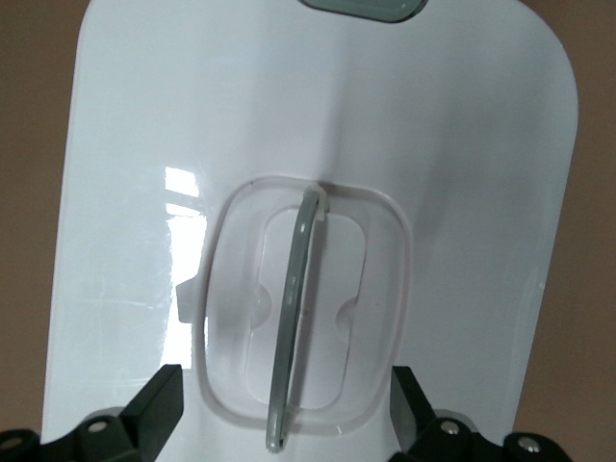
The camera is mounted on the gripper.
Tell me how far into the scene the spot at pixel column 272, row 349 sits, measured from the camera. Give it in centimetres.
19.4

Check whether the distance from the camera to the spot at pixel column 16, row 320 is below 40 centimeters.
yep

What's the camera's distance to the spot at pixel column 484, row 35 (centimetres)?
17.8

Estimate the distance from the camera to the spot at pixel column 520, row 14. Give it in centimetres.
18.0

Camera distance of the spot at pixel column 156, row 76 (centimetres)?
17.8

